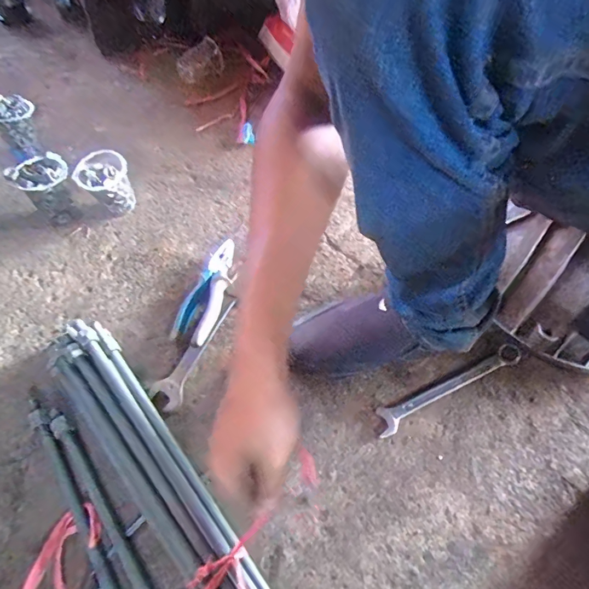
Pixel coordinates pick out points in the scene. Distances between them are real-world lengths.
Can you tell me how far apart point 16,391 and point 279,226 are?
39.9 centimetres

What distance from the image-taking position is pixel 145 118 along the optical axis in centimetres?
87.1

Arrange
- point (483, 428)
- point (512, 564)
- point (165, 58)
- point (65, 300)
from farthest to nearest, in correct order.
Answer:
point (165, 58)
point (65, 300)
point (483, 428)
point (512, 564)

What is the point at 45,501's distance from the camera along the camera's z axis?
434 millimetres

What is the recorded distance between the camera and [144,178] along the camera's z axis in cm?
72.1

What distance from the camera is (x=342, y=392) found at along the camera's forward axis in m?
0.515

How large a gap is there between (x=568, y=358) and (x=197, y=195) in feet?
1.973

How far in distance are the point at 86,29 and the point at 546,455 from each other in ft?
4.259

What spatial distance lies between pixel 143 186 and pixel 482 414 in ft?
2.016

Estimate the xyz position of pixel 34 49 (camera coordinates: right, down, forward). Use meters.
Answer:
(-0.649, -0.612, 1.045)

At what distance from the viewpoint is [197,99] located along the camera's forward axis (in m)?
0.880

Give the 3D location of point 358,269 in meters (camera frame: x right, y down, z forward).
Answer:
(0.096, -0.037, 0.624)

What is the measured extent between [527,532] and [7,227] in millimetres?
796

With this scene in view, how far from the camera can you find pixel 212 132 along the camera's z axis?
0.805 meters

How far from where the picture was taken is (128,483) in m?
0.442

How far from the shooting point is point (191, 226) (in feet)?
2.192

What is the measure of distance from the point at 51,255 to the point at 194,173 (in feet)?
0.889

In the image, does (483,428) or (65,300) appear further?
(65,300)

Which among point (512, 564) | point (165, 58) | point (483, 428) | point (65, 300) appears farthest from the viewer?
point (165, 58)

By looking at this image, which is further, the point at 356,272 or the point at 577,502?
the point at 356,272

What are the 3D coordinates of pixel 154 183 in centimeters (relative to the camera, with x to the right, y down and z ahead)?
(-23.9, -19.0, 71.5)

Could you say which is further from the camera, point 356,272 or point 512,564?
point 356,272

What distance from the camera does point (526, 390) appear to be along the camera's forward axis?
52.7 centimetres
